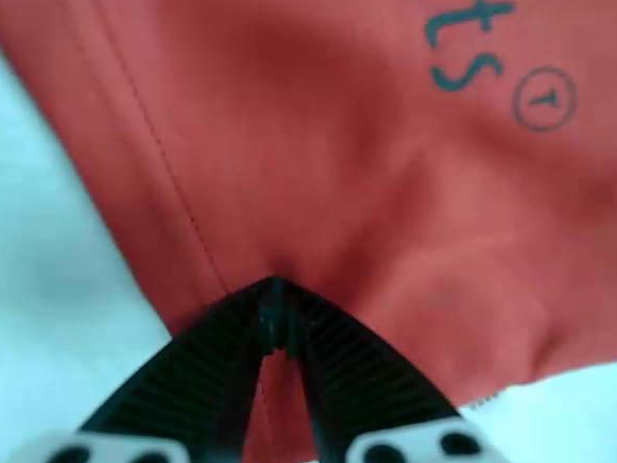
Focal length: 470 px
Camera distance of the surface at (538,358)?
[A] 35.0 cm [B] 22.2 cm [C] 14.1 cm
[C] 14.1 cm

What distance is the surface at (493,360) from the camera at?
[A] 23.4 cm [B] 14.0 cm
[B] 14.0 cm

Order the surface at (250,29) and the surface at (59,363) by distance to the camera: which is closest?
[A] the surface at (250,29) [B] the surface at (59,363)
[A] the surface at (250,29)

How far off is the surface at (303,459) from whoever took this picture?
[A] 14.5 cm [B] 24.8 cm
[A] 14.5 cm

